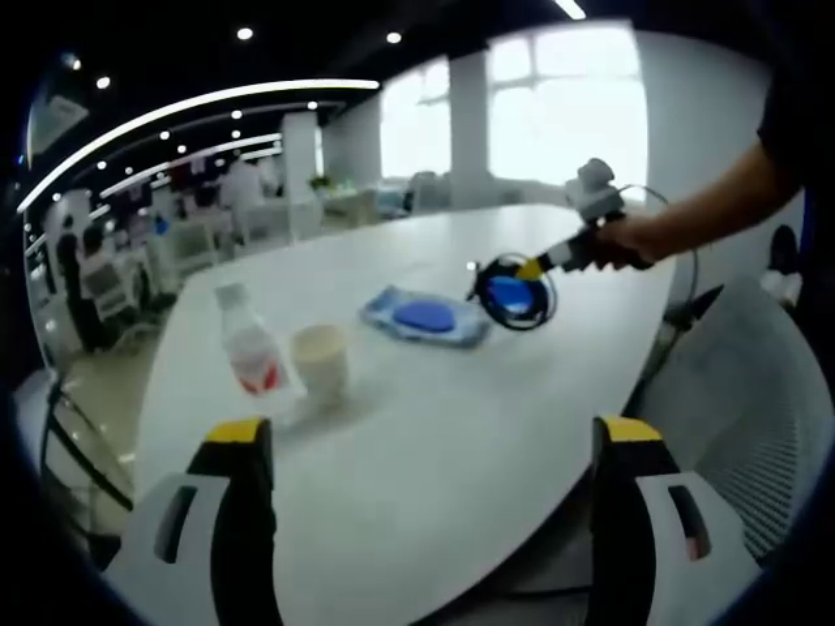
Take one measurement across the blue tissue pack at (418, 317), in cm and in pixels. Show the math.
Physical span ≈ 21.7 cm
Endpoints: (364, 306), (486, 331)
Span in the image = √((486 - 364)² + (331 - 306)²) = 125 px
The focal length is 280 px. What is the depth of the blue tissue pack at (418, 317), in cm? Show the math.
Depth = focal length × physical span / span in the image = 280 × 21.7 / 125 = 48.6 cm
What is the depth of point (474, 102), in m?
2.549
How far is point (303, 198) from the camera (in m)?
2.962
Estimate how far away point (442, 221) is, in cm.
127.2
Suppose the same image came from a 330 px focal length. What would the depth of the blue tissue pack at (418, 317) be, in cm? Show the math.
Depth = focal length × physical span / span in the image = 330 × 21.7 / 125 = 57.3 cm
